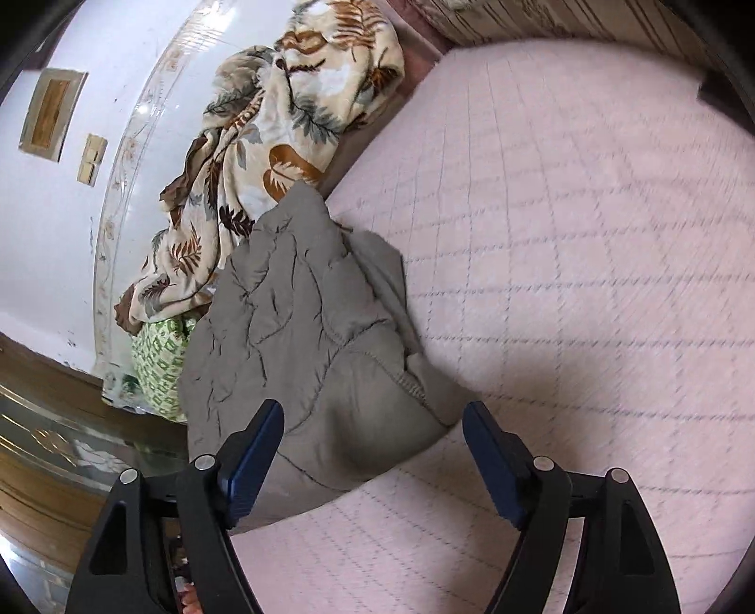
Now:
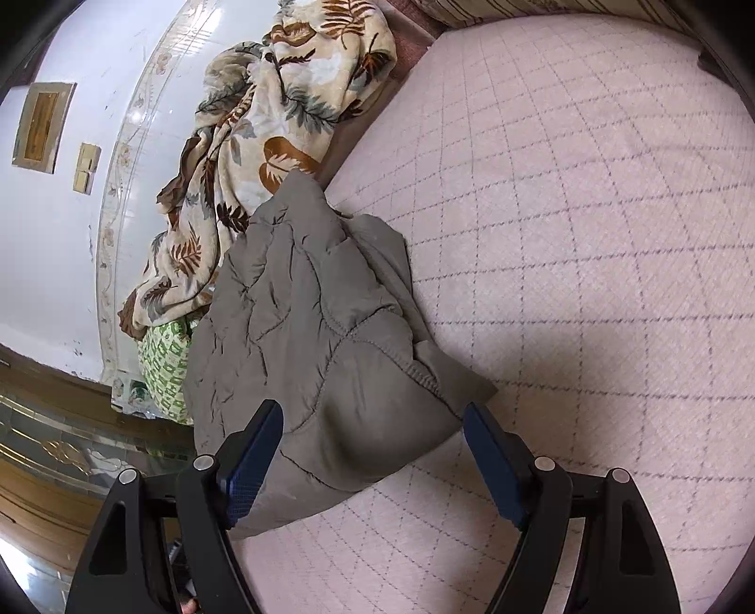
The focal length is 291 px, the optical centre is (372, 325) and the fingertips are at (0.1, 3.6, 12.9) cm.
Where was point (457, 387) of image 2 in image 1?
[443, 397]
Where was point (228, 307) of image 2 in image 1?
[228, 310]
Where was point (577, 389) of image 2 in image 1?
[552, 404]
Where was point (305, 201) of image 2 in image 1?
[309, 214]
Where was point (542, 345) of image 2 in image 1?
[523, 363]
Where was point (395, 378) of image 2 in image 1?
[387, 387]
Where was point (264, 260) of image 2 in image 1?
[266, 267]
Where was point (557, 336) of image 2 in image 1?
[537, 355]
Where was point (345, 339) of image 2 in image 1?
[343, 349]
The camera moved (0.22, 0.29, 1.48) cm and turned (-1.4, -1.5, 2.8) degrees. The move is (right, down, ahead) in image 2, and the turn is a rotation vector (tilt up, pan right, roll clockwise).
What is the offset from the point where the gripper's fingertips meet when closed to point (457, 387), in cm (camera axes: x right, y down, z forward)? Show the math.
Same point in image 1: (443, 397)
Lens distortion: small
With the camera's turn undone = (443, 397) rotated by (1.4, 1.5, -2.8) degrees = (454, 386)
Disparity in x = 454 − 457 = -3 px, too small to triangulate
Estimated depth ≈ 13.4 cm
Right of the camera ≈ 4.1 cm
Down from the camera ≈ 3.0 cm
Offset = (right, down, depth) − fingertips = (4.1, 3.0, 13.4) − (0.1, 3.6, 12.9) = (4.0, -0.6, 0.5) cm
Between the fingers? maybe
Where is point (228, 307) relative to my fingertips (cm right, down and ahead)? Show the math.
Same point in image 1: (228, 310)
Lens distortion: small
With the camera's turn undone = (228, 310) rotated by (1.4, 1.5, -2.8) degrees = (236, 310)
Disparity in x = 236 − 228 = 8 px, too small to triangulate
Estimated depth ≈ 31.7 cm
Right of the camera ≈ -17.3 cm
Down from the camera ≈ -2.1 cm
Offset = (right, down, depth) − fingertips = (-17.3, -2.1, 31.7) − (0.1, 3.6, 12.9) = (-17.4, -5.7, 18.8) cm
Between the fingers? no
